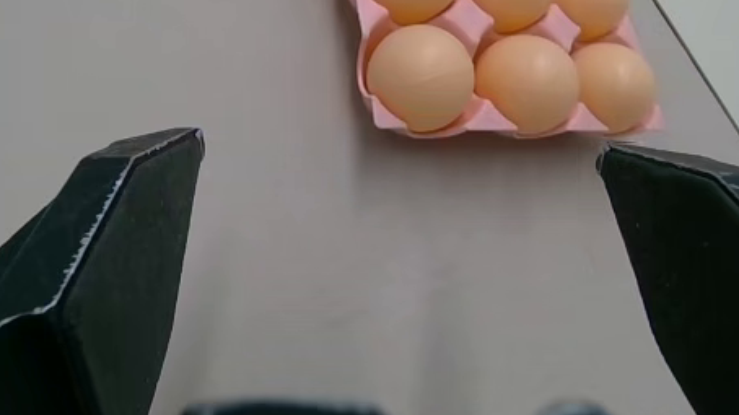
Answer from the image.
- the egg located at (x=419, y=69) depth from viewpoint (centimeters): 21.9
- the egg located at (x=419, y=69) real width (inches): 1.5
